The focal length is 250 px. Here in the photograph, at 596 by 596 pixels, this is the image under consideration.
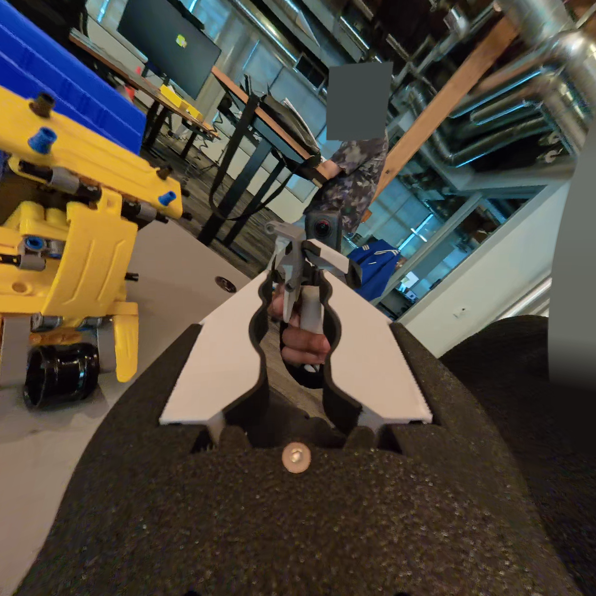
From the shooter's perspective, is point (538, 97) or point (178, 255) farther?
point (538, 97)

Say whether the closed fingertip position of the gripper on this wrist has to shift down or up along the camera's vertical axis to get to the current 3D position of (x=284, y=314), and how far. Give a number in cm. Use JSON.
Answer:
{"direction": "down", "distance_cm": 2.8}

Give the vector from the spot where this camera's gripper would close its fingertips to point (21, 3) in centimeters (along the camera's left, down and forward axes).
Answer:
(130.4, -137.3, 102.5)

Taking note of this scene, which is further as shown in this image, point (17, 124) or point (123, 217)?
point (123, 217)

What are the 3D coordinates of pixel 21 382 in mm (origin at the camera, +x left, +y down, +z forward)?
(119, 36, 108)

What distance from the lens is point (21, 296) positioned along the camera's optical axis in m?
0.114

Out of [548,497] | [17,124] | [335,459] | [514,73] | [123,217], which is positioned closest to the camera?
[335,459]

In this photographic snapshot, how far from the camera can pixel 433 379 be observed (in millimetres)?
73

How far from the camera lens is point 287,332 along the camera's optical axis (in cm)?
24.9

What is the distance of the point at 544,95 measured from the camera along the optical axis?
176.6cm

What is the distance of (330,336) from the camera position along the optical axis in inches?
4.20

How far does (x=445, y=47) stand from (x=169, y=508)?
3277mm

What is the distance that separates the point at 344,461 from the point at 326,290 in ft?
0.267

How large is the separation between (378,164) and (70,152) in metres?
1.781

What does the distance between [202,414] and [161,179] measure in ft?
0.426

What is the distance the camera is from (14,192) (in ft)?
0.352

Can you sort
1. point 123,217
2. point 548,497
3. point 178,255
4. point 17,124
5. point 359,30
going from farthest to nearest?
point 359,30
point 178,255
point 548,497
point 123,217
point 17,124

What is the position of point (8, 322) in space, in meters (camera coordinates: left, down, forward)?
(0.126, 0.011, 0.109)

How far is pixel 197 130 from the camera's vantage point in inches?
149.16

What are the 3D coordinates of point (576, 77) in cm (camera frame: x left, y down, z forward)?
(-169.3, -134.2, 152.1)

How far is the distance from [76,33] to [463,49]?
3447 mm

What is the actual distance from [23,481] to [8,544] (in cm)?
2.0

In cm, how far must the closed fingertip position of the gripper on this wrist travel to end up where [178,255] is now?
23.9

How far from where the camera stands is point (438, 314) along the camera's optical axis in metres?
2.714

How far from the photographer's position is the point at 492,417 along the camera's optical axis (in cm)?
20.5

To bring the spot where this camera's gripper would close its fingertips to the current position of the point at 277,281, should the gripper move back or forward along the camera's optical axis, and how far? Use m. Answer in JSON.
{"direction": "forward", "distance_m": 0.063}
